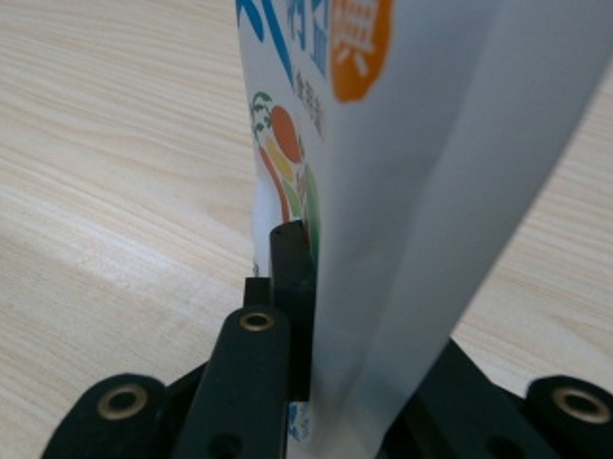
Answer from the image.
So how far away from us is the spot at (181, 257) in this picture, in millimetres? Depth: 174 mm.
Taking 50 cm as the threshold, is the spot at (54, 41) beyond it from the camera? Nope
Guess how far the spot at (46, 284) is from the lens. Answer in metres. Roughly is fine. Close to 0.16 m.
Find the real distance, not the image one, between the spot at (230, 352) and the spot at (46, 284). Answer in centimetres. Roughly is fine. Roughly 13 cm in a straight line.
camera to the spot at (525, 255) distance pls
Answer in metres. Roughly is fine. About 0.21 m from the camera.
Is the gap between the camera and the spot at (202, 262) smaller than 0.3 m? Yep
